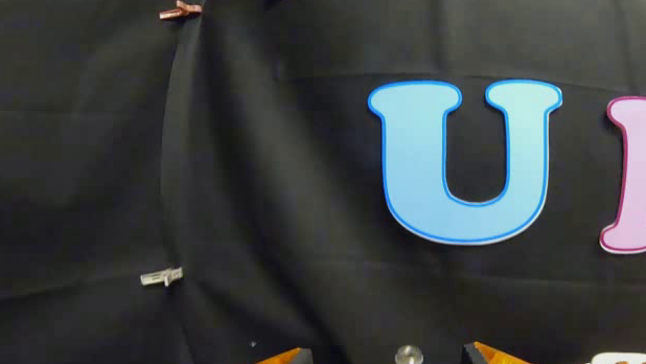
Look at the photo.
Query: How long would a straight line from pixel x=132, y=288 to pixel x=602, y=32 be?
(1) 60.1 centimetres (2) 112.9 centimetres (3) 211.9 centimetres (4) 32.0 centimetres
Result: (2) 112.9 centimetres
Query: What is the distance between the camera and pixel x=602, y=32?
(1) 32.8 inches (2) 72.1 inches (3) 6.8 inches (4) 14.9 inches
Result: (4) 14.9 inches
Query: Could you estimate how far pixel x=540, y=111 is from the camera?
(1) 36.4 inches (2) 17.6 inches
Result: (2) 17.6 inches
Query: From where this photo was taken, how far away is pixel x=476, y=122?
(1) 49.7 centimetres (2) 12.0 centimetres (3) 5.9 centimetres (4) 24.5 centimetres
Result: (1) 49.7 centimetres
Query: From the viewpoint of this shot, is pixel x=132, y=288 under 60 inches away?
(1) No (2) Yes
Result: (2) Yes
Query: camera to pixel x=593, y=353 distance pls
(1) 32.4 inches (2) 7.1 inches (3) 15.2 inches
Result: (3) 15.2 inches
